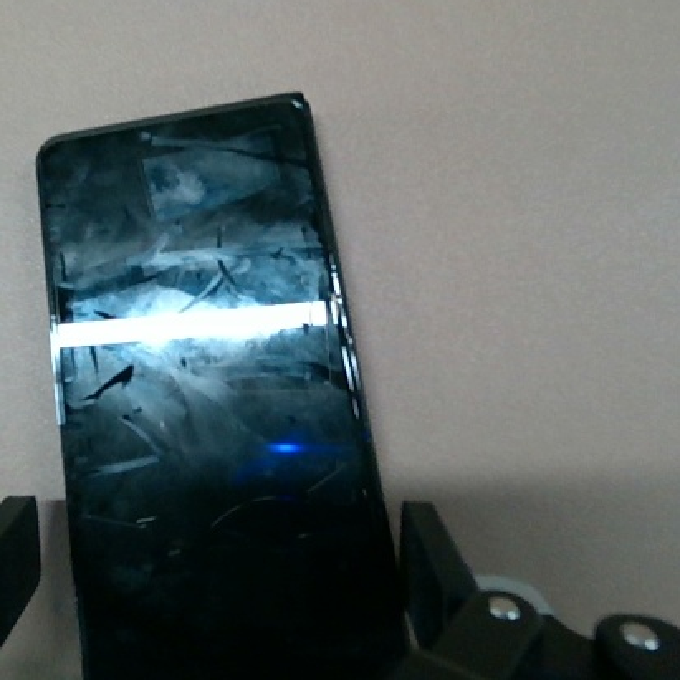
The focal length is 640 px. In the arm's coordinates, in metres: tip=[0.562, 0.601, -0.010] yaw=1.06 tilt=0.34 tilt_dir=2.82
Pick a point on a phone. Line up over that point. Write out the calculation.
Phone: pixel (235, 556)
Going straight down, the gripper lands at: (225, 518)
Gap right in the image ≈ 0.004 m
Gap up in the image ≈ -0.007 m
Image right, in the arm's axes = (cos(yaw), sin(yaw)) = (cos(1.06), sin(1.06)) = (0.489, 0.872)
Image up, in the arm's axes = (-sin(yaw), cos(yaw)) = (-0.872, 0.489)
Move = gap right × image right + gap up × image up = 0.004 × (0.489, 0.872) + (-0.007) × (-0.872, 0.489) = (0.008, 0.000) m
New position = tip + move = (0.562, 0.601) + (0.008, 0.000) = (0.570, 0.601) m
Length of the move = √(0.008² + 0.000²) = 0.008 m
Already lined up (within 0.02 m)? 0.008 < 0.02, so yes
